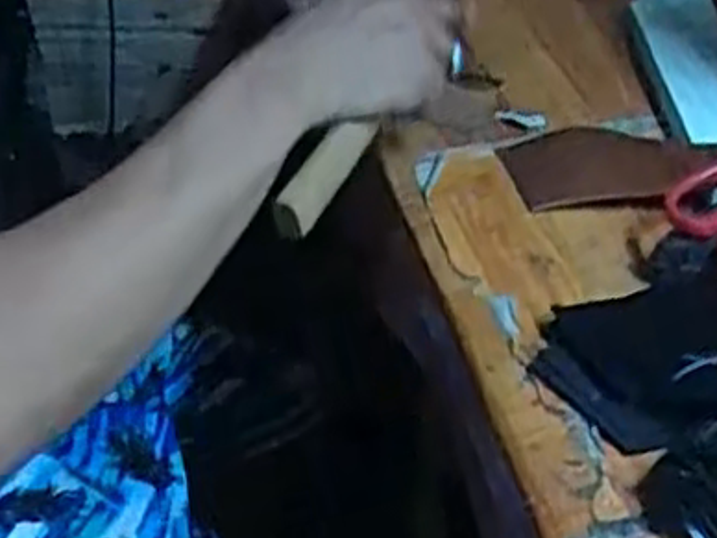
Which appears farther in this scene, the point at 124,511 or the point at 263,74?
the point at 124,511

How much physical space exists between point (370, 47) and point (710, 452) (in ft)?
0.93

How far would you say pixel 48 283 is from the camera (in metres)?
0.50

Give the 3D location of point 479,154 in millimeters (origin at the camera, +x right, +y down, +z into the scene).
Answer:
(71, -68, 692)

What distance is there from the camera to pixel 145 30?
1.16 m

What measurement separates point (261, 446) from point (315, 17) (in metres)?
0.47

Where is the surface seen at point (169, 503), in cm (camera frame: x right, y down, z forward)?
(-12.3, 15.3, 79.3)

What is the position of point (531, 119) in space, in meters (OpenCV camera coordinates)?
(0.107, -0.093, 0.724)

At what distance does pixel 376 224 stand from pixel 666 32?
10.74 inches

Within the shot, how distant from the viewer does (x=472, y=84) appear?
75.0cm

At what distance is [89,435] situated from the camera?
0.85 metres

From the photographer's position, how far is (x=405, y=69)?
2.077 feet

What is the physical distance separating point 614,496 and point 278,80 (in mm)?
264

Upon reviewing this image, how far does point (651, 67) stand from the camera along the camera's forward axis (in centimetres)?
78.3

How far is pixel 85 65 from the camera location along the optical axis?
1229 millimetres

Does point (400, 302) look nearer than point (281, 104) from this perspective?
No

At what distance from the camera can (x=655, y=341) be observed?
530 mm

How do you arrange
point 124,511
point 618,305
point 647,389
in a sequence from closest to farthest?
point 647,389 < point 618,305 < point 124,511

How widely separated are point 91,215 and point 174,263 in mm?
41

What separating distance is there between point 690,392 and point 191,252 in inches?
8.93

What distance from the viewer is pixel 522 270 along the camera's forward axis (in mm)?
604

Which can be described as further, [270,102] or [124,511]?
[124,511]

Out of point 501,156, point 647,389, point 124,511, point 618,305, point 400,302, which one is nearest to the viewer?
point 647,389
